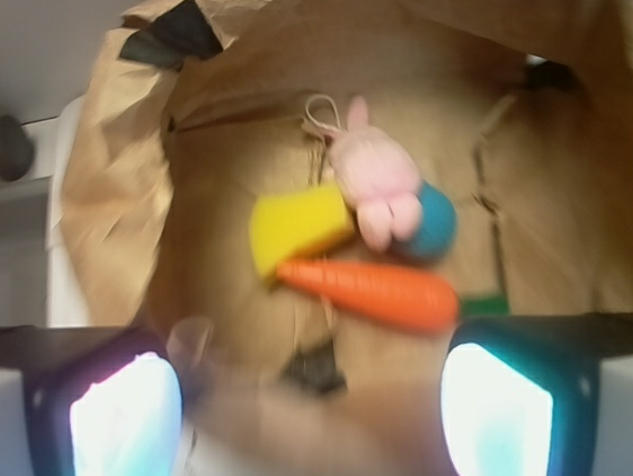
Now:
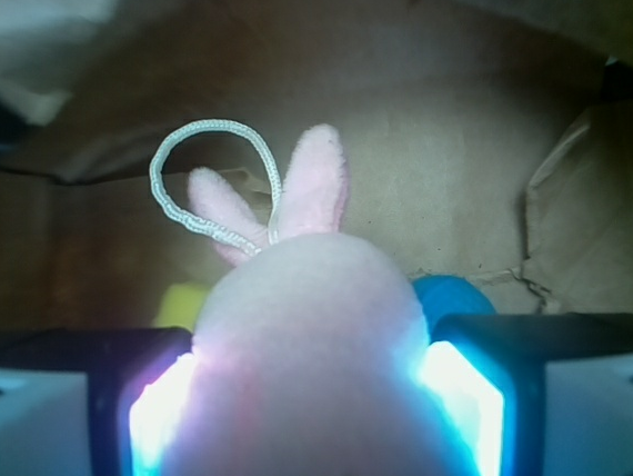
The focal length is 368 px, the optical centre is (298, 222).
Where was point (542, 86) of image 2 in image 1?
[488, 81]
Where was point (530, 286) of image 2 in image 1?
[486, 204]
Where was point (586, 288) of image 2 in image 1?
[524, 208]
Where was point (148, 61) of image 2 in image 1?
[254, 41]
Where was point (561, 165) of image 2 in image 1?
[501, 125]
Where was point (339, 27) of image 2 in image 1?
[363, 35]
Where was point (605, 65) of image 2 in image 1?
[528, 67]
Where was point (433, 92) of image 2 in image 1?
[419, 83]
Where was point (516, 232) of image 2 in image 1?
[475, 171]
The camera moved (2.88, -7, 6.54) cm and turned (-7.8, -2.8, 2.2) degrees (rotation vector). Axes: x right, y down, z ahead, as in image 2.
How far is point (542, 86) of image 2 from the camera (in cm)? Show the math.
In image 1: (488, 81)
Lens distortion: too large to triangulate
Depth ≈ 14.4 cm
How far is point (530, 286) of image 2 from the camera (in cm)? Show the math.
In image 1: (486, 204)
Lens distortion: too large to triangulate
Depth ≈ 14.5 cm
